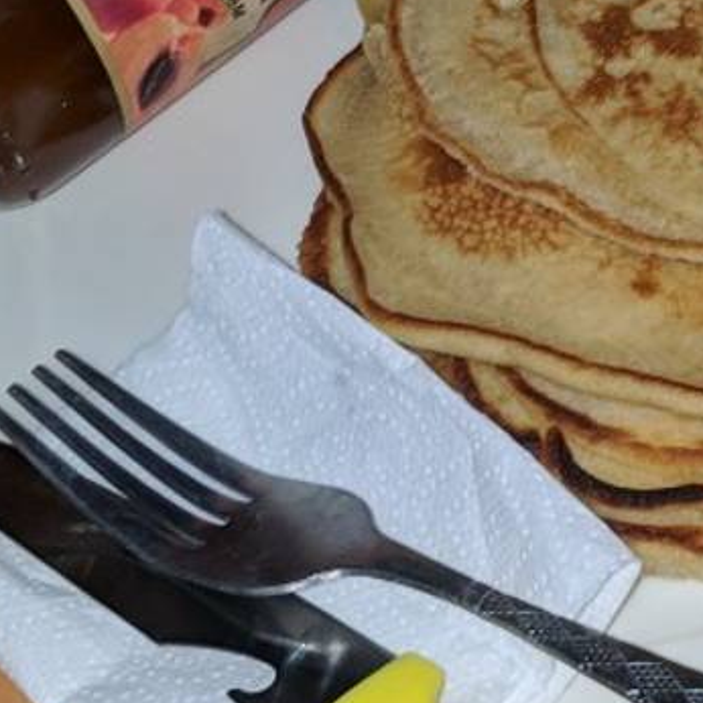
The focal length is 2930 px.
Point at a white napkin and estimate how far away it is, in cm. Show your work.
Position in the image: (301, 429)
Endpoints: (3, 667), (539, 472)
Apparent span = √((539 - 3)² + (667 - 472)²) = 570 px
True span ≈ 9.0 cm
Distance from the camera = focal length × true span / apparent span = 2930 × 9.0 / 570 = 46.3 cm
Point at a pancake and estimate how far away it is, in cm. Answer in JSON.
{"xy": [679, 305], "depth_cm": 46.5}
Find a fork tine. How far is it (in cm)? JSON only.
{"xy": [88, 492], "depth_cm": 46.9}
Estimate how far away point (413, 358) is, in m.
0.47
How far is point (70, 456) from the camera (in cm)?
47.5
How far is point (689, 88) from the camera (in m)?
0.47
